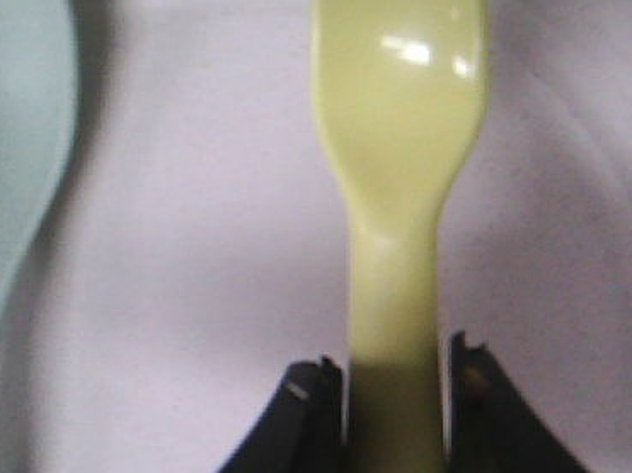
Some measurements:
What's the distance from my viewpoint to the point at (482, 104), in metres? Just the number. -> 0.117
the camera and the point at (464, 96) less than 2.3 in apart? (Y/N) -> N
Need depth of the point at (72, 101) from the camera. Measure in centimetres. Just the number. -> 17.5
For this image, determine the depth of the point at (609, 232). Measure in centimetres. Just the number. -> 17.4
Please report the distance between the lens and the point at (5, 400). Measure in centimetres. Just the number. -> 19.4
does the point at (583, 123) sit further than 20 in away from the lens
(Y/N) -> N
